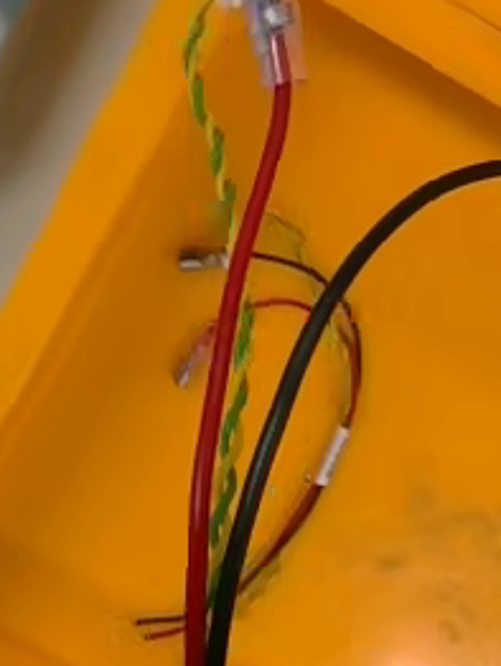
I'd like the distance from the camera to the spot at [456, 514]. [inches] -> 14.1 in
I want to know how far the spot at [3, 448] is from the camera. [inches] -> 13.3 in
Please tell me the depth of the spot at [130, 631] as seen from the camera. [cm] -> 39.2 cm
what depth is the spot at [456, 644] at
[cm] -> 38.0 cm
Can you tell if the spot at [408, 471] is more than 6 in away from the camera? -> yes
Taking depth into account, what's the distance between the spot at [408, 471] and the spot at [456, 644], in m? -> 0.074 m
